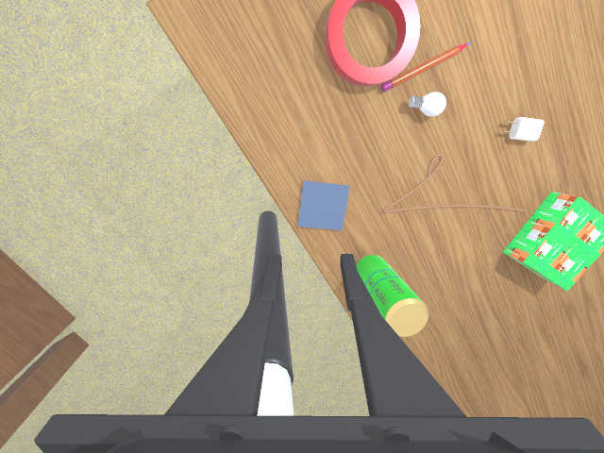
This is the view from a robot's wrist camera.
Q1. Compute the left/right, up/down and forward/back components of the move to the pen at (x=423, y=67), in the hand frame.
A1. The fingertips need to go 14.5 cm to the right, 9.1 cm up and 30.3 cm forward.

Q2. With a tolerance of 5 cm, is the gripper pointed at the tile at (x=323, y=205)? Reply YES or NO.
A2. NO

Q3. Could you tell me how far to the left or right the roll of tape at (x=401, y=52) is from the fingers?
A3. Roughly 11.0 cm to the right.

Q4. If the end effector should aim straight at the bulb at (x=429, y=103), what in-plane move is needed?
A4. You'd go 15.3 cm to the right and 5.0 cm up.

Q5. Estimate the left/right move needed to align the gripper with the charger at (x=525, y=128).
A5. About 29.9 cm to the right, I think.

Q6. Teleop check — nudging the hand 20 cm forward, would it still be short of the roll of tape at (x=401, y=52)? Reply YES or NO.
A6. YES

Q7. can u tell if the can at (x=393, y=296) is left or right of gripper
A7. Right, I think.

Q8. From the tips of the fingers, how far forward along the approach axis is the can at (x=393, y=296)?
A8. 14.5 cm in the pointing direction.

